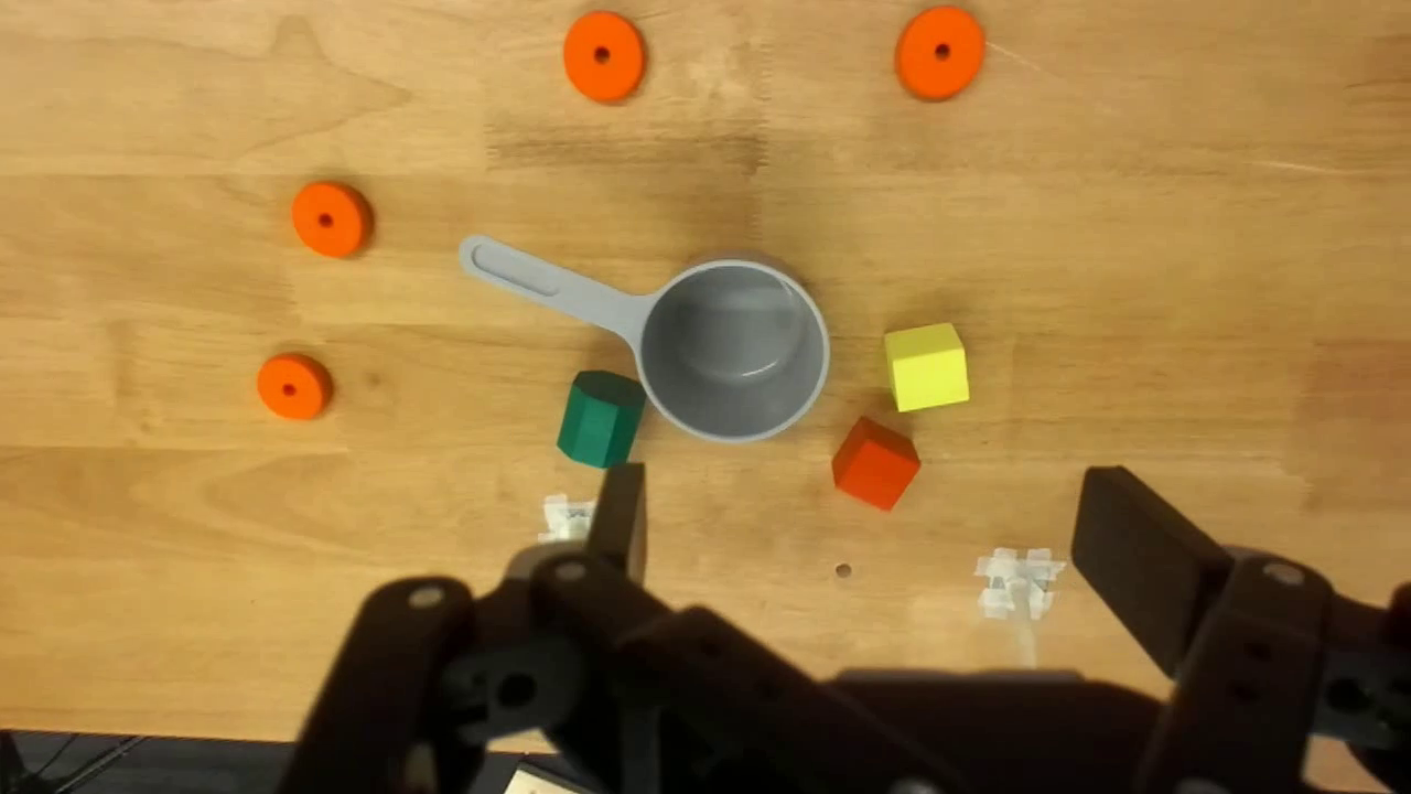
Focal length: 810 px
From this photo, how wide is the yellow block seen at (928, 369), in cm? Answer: I'd say 3.6 cm.
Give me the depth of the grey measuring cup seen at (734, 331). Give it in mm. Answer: The grey measuring cup seen at (734, 331) sits about 413 mm away.
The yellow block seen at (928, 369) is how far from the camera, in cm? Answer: 38.6 cm, roughly.
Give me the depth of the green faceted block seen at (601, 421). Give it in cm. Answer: Estimated at 39.8 cm.
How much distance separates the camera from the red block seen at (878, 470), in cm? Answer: I'd estimate 40.6 cm.
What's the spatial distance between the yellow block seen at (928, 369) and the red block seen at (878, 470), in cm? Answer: Roughly 5.7 cm in a straight line.
